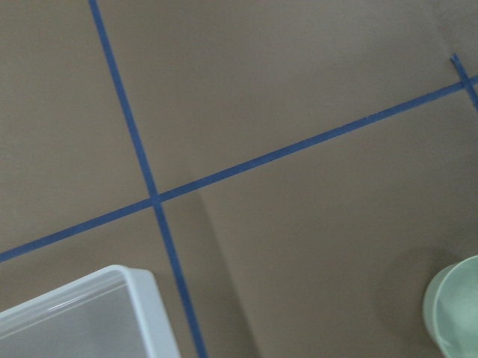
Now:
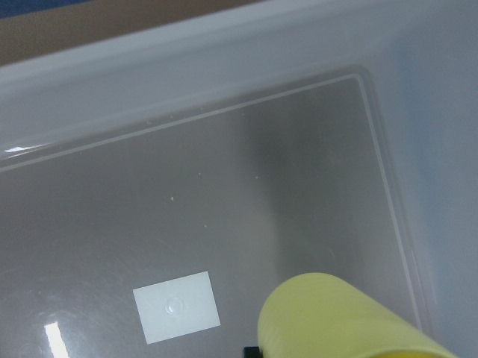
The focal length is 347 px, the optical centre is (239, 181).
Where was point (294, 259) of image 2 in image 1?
out of view
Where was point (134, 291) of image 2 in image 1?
out of view
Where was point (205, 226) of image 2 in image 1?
out of view
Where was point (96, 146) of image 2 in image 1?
[12, 334]
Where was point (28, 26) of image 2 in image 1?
out of view
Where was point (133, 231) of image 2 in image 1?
out of view
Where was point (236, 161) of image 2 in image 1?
[84, 333]
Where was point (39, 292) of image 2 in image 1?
out of view
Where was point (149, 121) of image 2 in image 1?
[38, 318]
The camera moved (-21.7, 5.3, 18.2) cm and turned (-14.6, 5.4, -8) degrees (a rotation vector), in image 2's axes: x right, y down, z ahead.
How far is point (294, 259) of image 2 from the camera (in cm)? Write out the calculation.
In image 1: out of view, so can't triangulate
Depth by eye ≈ 21.1 cm
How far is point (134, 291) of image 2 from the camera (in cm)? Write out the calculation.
In image 1: out of view, so can't triangulate
Depth by eye ≈ 20.3 cm
